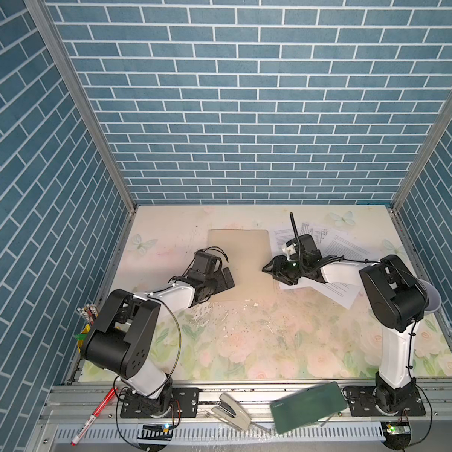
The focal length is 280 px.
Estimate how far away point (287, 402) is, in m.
0.735
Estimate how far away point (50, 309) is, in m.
0.762
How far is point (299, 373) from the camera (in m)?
0.806
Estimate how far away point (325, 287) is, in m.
0.982
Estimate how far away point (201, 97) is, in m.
0.909
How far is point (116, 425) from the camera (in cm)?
69.2
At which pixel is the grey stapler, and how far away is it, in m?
(228, 409), 0.724 m
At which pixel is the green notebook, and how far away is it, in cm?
(298, 410), 73.8 cm
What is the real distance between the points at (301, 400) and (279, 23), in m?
1.018
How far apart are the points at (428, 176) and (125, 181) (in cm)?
122.1
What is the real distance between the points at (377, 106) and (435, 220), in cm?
46.6
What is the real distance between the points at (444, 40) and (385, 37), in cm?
17.4
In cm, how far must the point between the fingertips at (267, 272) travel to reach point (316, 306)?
19.9
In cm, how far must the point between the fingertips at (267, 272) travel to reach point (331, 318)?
26.1
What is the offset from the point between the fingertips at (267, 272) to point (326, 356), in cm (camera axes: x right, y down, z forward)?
16.8, 22.7, -15.3
